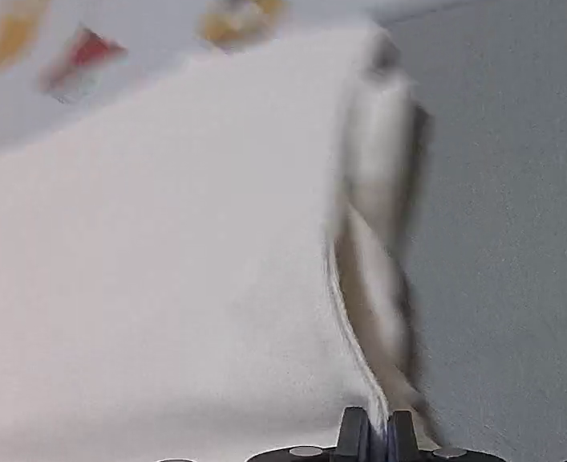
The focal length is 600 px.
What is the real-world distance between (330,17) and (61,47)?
242 millimetres

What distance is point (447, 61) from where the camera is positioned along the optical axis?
0.294 m

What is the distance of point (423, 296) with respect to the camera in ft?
0.768

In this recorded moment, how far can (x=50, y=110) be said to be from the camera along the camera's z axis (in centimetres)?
41.7

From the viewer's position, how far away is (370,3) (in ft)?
1.115

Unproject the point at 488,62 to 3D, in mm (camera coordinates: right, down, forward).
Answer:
(101, -87, 285)

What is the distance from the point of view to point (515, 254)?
0.227 metres

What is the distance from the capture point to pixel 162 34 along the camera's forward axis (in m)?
0.406

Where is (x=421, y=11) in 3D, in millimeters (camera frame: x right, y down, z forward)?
(74, -126, 321)

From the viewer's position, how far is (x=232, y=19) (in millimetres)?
382

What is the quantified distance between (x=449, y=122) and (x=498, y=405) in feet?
0.448

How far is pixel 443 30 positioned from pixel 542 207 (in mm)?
125

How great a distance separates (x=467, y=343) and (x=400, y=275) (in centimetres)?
4.1

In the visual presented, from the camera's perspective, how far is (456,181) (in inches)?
10.10

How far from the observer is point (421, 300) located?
0.767 ft

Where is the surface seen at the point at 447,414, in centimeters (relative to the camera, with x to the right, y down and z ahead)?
(5.8, 6.6, 20.4)

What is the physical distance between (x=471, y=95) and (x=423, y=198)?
0.206 ft
